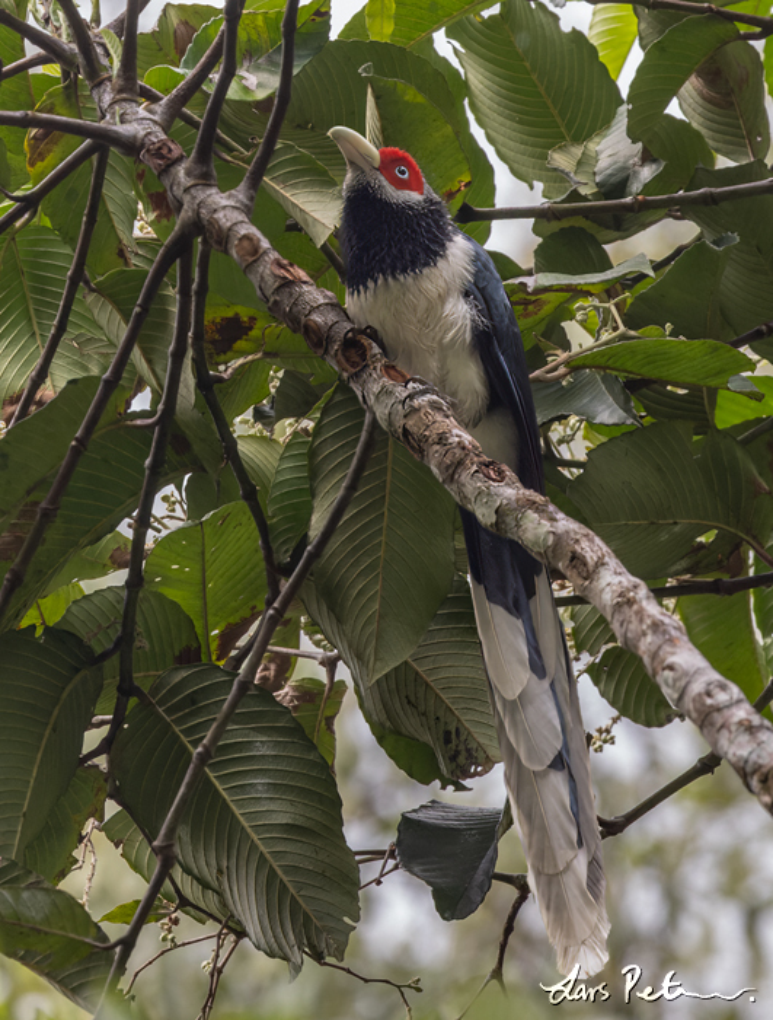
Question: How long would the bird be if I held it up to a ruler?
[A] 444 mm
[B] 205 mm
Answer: A

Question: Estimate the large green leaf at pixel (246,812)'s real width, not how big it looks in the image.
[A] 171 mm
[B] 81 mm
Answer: B

